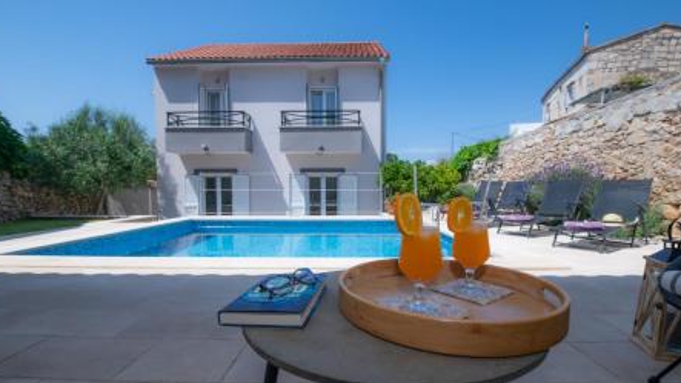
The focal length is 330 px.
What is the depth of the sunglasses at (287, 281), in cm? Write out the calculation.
Edge pixels: (257, 291), (317, 275)
Actual span: about 20.5 cm
Apparent span = sqrt((317 - 257)^2 + (291 - 275)^2) = 62 px
Distance = focal length * actual span / apparent span = 330 * 20.5 / 62 = 109.1 cm
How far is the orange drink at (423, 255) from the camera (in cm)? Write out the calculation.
Edge pixels: (423, 227), (423, 283)
Actual span: about 17.1 cm
Apparent span = 283 - 227 = 56 px
Distance = focal length * actual span / apparent span = 330 * 17.1 / 56 = 100.8 cm
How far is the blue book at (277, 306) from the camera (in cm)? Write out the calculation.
Edge pixels: (217, 314), (319, 298)
Actual span: about 27.6 cm
Apparent span = sqrt((319 - 217)^2 + (314 - 298)^2) = 103 px
Distance = focal length * actual span / apparent span = 330 * 27.6 / 103 = 88.4 cm
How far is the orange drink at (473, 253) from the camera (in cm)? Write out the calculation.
Edge pixels: (474, 220), (474, 286)
Actual span: about 22.5 cm
Apparent span = 286 - 220 = 66 px
Distance = focal length * actual span / apparent span = 330 * 22.5 / 66 = 112.5 cm
